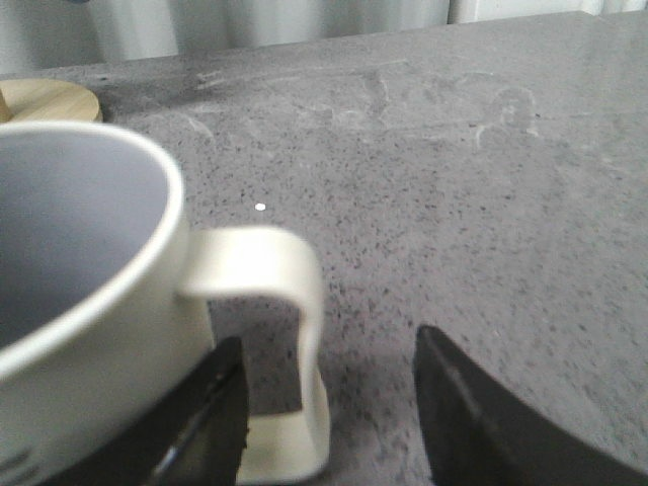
Q1. Which one is closer to the lens, the point at (x=88, y=348) or the point at (x=207, y=257), in this image?
A1. The point at (x=88, y=348) is closer.

Q2. Can you tell me which is farther away, the point at (x=527, y=97) or the point at (x=188, y=316)?
A2. The point at (x=527, y=97) lies farther out.

Q3. How far does the point at (x=370, y=401) lie from the point of view of this shot?
A3. That's 17.2 centimeters.

Q4. I need to know which is nearer the camera, the point at (x=528, y=64) or the point at (x=511, y=100).
A4. Closer: the point at (x=511, y=100)

